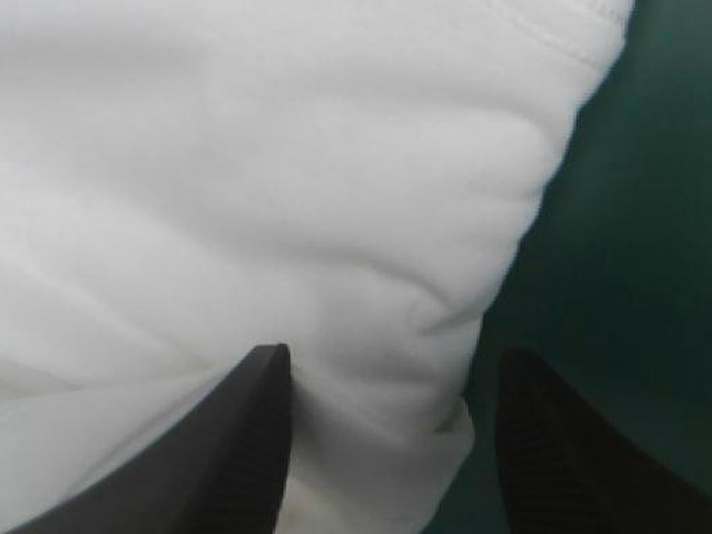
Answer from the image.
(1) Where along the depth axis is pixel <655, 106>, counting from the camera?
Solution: approximately 4.9 inches
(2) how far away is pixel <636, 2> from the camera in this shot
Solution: approximately 4.9 inches
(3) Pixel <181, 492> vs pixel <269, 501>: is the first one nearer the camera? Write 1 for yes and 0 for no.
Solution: 1
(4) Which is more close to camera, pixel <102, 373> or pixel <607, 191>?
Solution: pixel <607, 191>
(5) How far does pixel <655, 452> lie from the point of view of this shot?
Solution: approximately 5.3 inches
